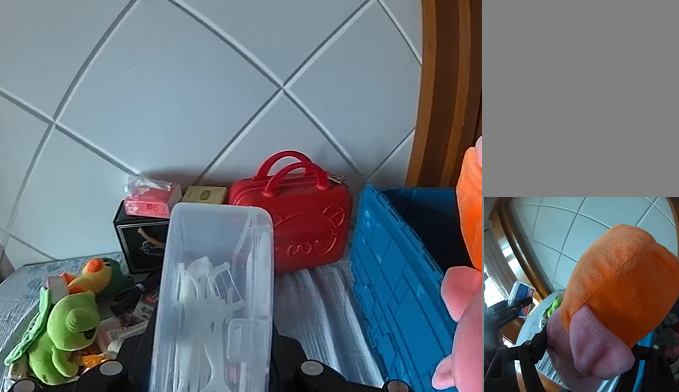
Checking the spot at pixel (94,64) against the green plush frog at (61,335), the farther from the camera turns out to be the spot at pixel (94,64).
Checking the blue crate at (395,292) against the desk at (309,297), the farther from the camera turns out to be the desk.
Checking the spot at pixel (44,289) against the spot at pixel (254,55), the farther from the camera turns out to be the spot at pixel (254,55).
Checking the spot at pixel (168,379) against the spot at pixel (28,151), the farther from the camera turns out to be the spot at pixel (28,151).
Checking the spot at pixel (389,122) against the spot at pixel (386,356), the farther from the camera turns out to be the spot at pixel (389,122).
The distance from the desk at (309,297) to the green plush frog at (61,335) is 22.1 inches.
